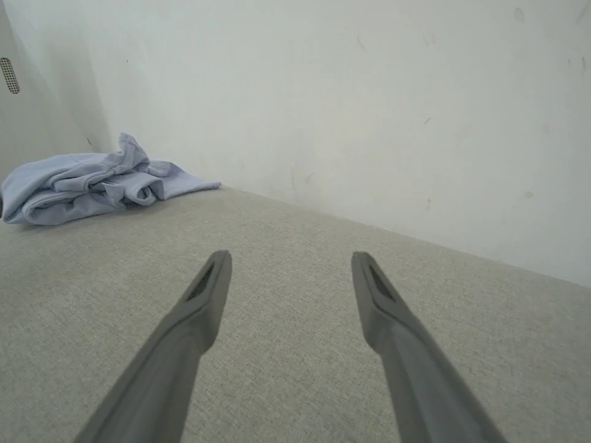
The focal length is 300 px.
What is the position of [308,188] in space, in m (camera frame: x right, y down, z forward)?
(0.025, -0.066, 0.616)

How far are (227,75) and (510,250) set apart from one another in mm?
598

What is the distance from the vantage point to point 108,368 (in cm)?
18.5

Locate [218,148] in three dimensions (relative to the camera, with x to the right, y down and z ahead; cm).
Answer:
(-18.4, -17.3, 71.9)

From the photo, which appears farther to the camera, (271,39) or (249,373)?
(271,39)

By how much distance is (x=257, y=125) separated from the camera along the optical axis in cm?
62.4

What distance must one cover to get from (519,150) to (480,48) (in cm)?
14.1

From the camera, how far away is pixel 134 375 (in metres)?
0.062

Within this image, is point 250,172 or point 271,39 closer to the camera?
point 271,39

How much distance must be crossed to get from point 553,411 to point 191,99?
0.772 meters

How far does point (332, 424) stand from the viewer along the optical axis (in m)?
0.157

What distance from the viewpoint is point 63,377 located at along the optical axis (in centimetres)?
18.1

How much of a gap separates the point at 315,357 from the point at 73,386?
0.484ft

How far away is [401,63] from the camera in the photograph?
43.5cm

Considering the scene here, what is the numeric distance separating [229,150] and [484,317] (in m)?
0.601

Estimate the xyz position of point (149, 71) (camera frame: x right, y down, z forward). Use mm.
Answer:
(-367, -376, 746)

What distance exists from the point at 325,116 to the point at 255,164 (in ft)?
0.675

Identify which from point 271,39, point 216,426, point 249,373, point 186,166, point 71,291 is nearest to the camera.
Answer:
point 216,426

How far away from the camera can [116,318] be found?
0.221 metres

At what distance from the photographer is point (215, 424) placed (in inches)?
6.16

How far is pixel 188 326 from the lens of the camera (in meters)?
0.077

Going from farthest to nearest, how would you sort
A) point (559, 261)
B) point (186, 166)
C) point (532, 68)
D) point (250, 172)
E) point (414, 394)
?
point (186, 166) > point (250, 172) > point (559, 261) > point (532, 68) > point (414, 394)
